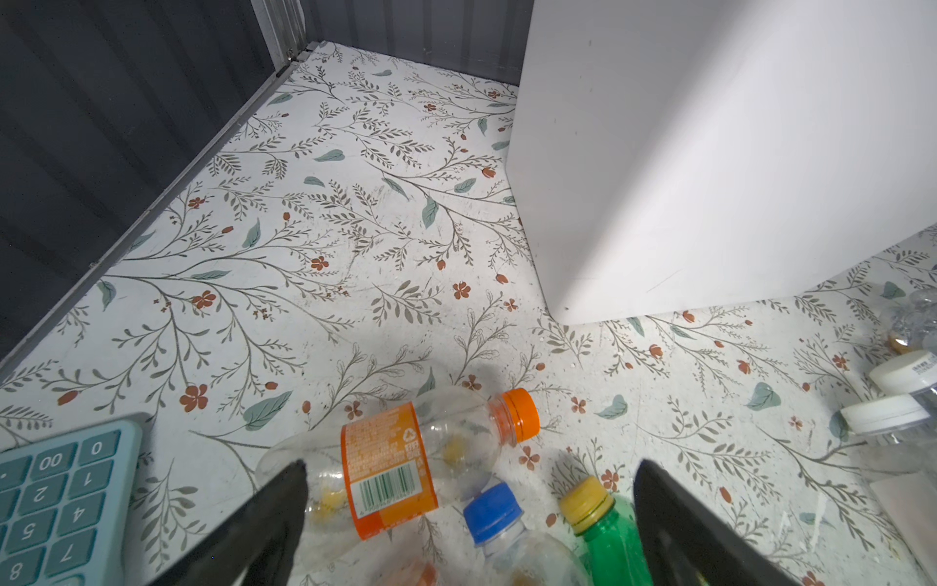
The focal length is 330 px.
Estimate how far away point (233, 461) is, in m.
0.21
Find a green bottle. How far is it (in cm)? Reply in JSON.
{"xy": [600, 515], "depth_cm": 19.6}
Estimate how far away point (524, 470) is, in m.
0.23
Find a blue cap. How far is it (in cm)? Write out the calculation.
Pixel: (492, 511)
Endpoints: (468, 526), (515, 499)
Size in pixels = sqrt((515 - 468)^2 + (526 - 499)^2) = 54 px
True size: about 2.9 cm
Depth = focal length * true size / size in pixels = 330 * 2.9 / 54 = 17.7 cm
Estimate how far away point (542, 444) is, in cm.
23.8
